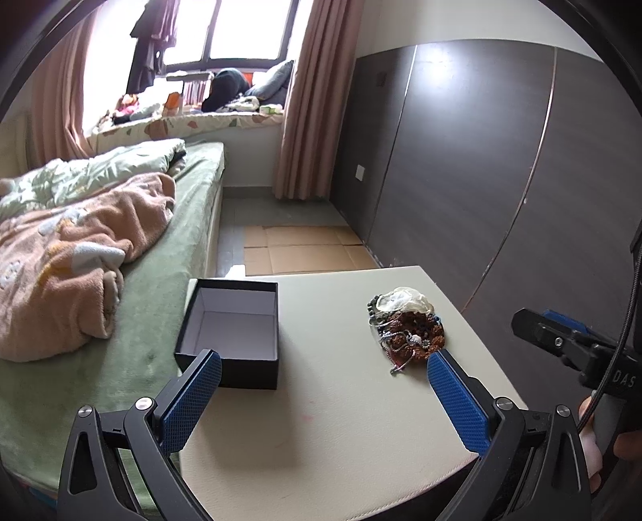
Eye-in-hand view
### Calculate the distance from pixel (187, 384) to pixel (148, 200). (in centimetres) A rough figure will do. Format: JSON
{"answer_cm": 52}

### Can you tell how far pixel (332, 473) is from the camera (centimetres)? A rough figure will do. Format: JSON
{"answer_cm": 18}

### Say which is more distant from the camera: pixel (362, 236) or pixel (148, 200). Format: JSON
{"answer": "pixel (362, 236)"}

